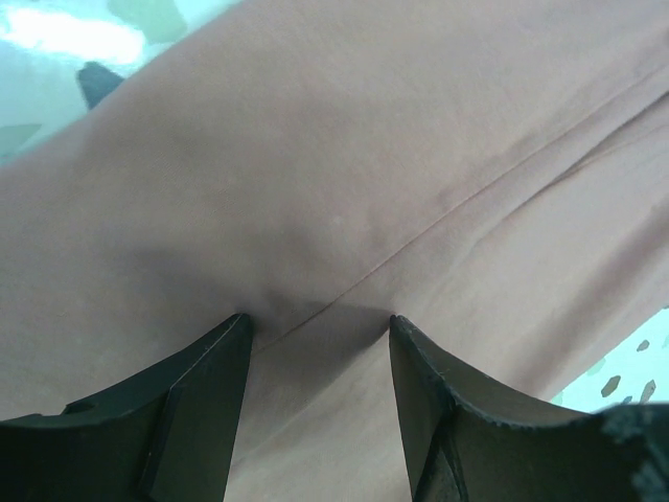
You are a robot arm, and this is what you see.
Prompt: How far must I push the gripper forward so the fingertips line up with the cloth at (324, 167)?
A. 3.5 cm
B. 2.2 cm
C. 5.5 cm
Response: A

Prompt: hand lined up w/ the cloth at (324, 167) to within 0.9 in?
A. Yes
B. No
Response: B

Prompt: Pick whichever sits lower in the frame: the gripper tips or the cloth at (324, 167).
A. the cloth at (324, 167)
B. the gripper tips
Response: B

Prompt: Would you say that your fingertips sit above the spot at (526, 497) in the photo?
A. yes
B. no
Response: A

